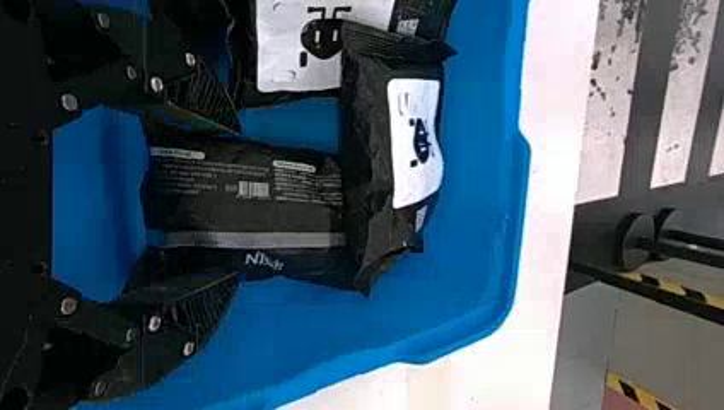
the black packet near (393, 79) length estimate: 122 millimeters
line length the blue bin near (304, 335) to the black packet near (393, 79): 141 millimeters
